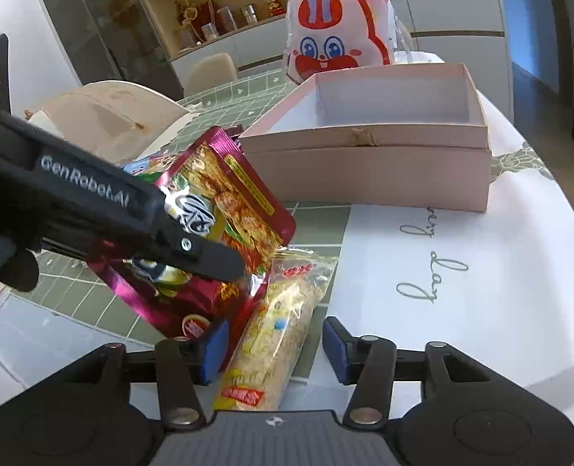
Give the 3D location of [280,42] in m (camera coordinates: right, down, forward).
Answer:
(-0.022, -0.906, 1.271)

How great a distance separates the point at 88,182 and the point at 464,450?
4.72 inches

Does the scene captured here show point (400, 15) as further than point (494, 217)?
Yes

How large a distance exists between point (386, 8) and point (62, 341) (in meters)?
0.553

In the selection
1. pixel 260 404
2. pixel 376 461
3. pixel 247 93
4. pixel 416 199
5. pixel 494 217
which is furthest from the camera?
pixel 247 93

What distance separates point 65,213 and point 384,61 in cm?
41.8

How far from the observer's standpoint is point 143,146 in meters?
0.571

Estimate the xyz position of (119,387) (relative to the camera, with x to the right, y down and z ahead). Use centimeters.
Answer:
(-4.0, 3.7, 6.0)

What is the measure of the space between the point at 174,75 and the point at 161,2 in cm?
49.5

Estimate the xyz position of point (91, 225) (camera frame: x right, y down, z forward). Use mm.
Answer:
(-68, -4, 92)

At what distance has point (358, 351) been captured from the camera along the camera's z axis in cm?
9.5

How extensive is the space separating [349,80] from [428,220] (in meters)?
0.237

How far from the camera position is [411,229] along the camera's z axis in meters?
0.204

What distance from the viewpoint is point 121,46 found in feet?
4.869

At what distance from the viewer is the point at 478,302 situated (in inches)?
5.72

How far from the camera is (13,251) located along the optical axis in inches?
3.29

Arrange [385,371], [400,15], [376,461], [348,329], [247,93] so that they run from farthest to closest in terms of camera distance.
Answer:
[400,15], [247,93], [348,329], [385,371], [376,461]

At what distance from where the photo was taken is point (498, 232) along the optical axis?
174 millimetres

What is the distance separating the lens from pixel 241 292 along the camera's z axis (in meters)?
0.163

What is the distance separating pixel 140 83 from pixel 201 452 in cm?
209.9

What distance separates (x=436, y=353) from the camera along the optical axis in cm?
7.8

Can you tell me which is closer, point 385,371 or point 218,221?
point 385,371

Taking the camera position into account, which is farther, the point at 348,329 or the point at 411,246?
the point at 411,246
